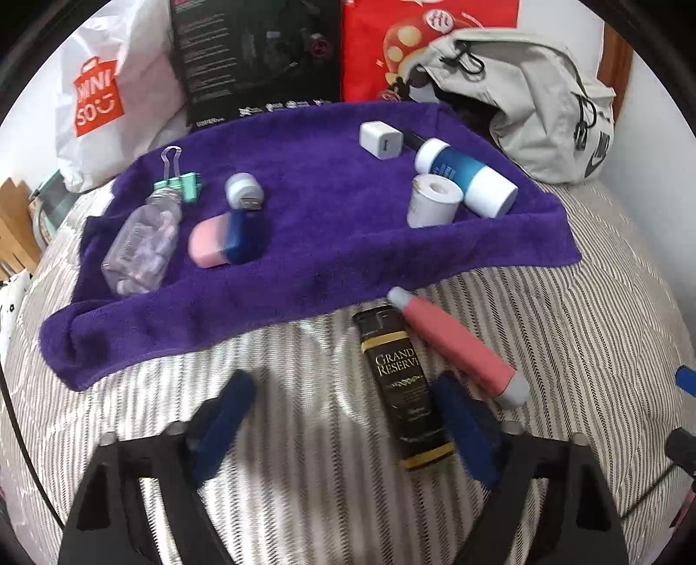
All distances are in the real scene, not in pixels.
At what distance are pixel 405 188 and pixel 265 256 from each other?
0.117 m

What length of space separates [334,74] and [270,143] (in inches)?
5.56

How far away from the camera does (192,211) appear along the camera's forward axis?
17.7 centimetres

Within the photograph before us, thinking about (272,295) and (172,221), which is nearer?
(272,295)

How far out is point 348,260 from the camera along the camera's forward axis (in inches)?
4.43

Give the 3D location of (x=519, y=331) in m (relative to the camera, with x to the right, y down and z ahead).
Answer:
(0.101, 0.017, 0.130)

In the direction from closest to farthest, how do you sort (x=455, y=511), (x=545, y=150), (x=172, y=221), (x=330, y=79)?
(x=455, y=511)
(x=172, y=221)
(x=545, y=150)
(x=330, y=79)

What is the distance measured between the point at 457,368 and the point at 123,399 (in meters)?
0.183

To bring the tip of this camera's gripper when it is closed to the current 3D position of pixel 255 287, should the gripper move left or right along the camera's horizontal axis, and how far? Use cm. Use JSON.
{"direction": "left", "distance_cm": 3.7}

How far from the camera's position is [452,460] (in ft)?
0.315

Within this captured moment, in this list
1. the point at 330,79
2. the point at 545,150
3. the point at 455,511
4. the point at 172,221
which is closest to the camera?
the point at 455,511

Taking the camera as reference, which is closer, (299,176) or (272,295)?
(272,295)

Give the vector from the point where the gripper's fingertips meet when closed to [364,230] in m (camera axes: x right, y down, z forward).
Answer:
(0.013, -0.079, 0.032)

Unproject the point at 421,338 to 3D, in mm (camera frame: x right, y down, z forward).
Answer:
(38, 18, 128)

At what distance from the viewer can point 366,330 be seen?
12.3 centimetres

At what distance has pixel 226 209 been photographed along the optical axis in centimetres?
17.5

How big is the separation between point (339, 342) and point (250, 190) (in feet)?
0.378

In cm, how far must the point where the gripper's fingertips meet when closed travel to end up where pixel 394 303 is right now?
4.2

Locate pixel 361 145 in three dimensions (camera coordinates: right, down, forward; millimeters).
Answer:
(17, -149, 225)

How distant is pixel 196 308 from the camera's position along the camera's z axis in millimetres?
106

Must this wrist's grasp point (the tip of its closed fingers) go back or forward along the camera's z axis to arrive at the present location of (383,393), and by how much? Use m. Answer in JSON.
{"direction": "back", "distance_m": 0.023}

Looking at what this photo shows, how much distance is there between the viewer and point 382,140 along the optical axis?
195 mm

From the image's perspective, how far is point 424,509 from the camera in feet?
0.276

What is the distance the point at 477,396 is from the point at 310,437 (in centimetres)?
8.0

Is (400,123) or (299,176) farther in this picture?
(400,123)

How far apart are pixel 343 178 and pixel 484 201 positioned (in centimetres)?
10.7

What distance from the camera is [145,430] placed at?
0.099 m
